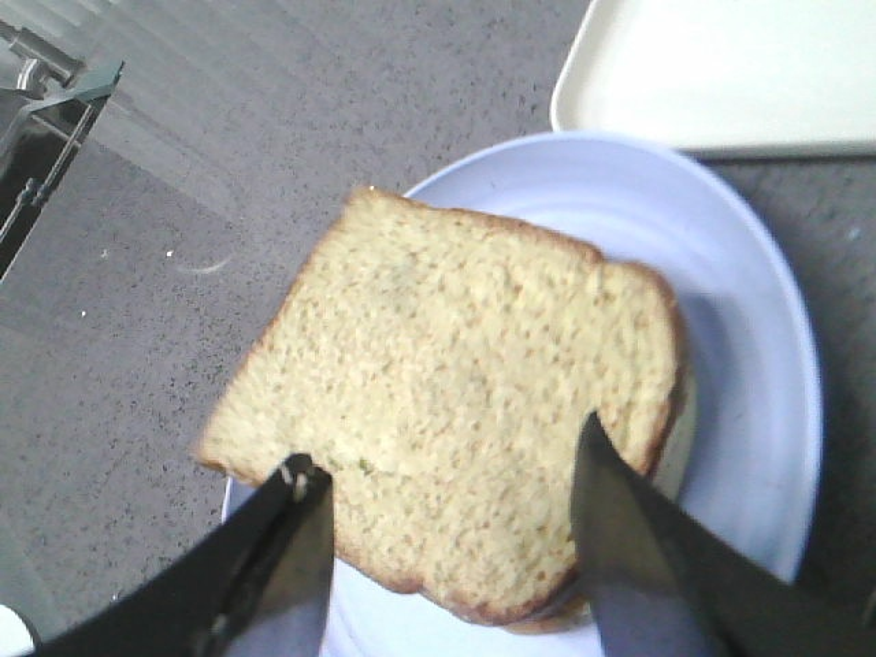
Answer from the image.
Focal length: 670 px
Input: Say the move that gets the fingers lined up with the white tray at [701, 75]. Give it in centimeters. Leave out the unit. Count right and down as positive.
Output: [9.3, -6.5]
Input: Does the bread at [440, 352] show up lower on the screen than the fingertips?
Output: no
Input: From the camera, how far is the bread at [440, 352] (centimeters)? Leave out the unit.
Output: 20.2
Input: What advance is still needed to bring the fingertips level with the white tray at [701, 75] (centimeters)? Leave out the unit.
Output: 16.3
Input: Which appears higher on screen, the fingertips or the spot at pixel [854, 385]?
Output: the spot at pixel [854, 385]
